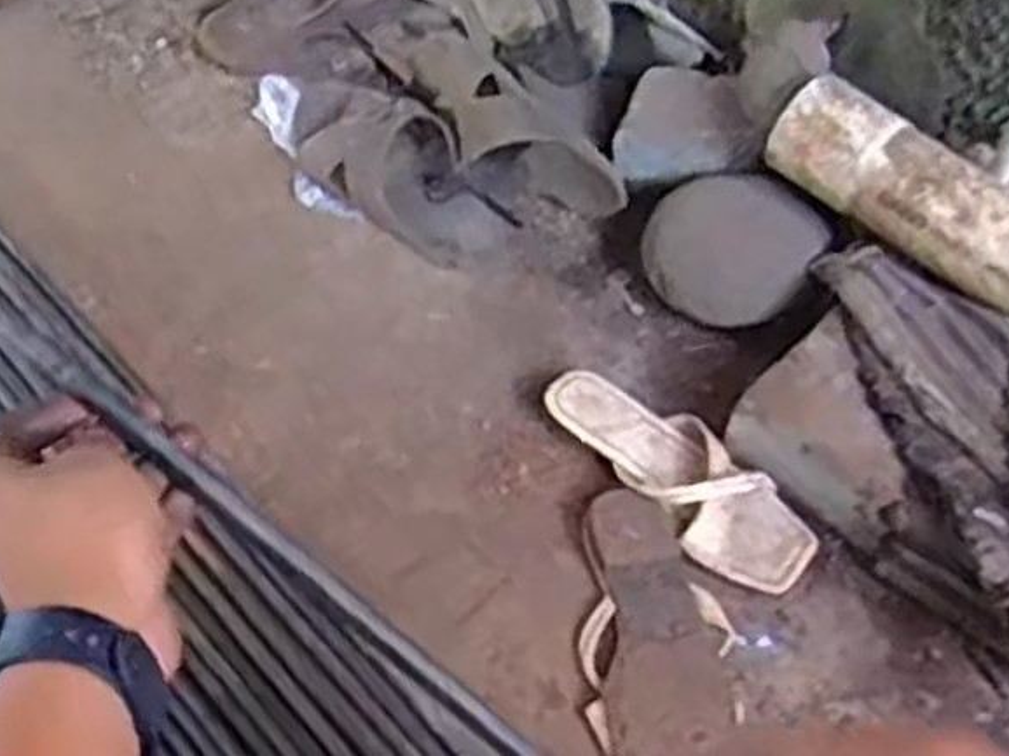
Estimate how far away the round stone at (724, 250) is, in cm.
113.2
